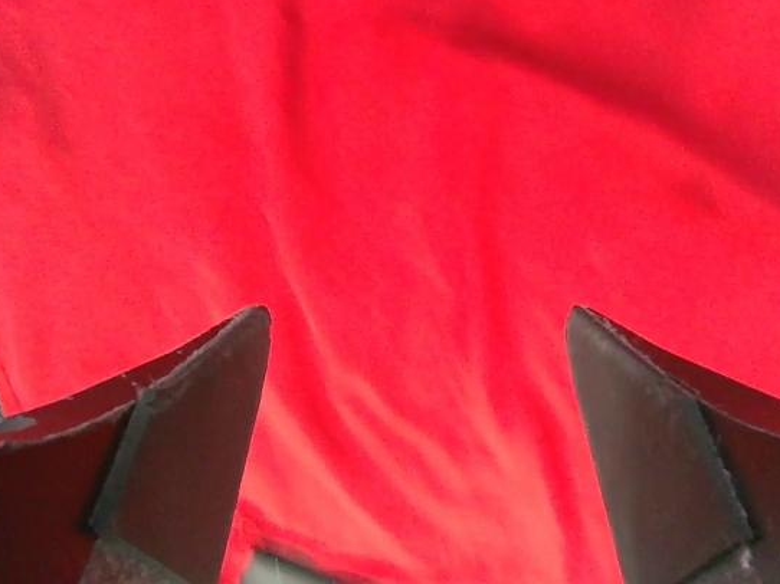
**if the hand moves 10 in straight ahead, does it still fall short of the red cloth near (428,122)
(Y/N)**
N

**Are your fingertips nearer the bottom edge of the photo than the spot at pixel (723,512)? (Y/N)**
N

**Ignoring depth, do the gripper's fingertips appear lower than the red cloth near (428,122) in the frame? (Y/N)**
Y

